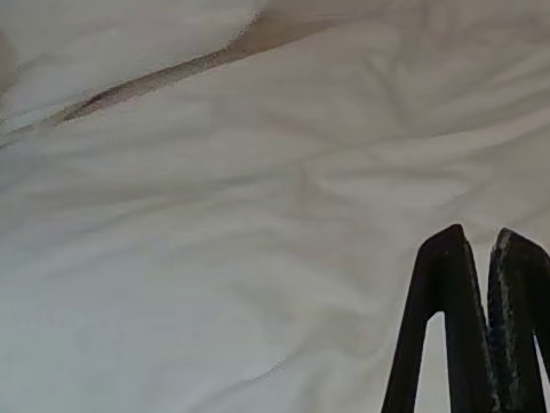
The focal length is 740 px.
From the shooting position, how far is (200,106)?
530mm

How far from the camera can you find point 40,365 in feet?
1.302

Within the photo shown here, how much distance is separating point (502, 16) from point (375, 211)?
300 millimetres

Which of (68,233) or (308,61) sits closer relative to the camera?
(68,233)

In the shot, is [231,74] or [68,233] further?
[231,74]

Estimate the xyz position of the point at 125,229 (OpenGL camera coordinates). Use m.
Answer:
(-0.079, -0.014, -0.429)

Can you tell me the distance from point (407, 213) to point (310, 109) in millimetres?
141

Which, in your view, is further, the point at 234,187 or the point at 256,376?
the point at 234,187

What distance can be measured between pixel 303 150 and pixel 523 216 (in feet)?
0.527

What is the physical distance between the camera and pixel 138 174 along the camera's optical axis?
474 millimetres

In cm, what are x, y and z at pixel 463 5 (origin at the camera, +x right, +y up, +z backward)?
(17.0, 18.1, -66.2)

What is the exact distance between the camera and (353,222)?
0.424 m

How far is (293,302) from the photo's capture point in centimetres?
39.1

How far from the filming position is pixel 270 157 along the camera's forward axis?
0.488 m

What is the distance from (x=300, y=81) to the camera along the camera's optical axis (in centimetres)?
56.2

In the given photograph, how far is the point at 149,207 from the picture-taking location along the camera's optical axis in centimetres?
44.1

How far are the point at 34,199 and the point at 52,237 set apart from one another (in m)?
0.035
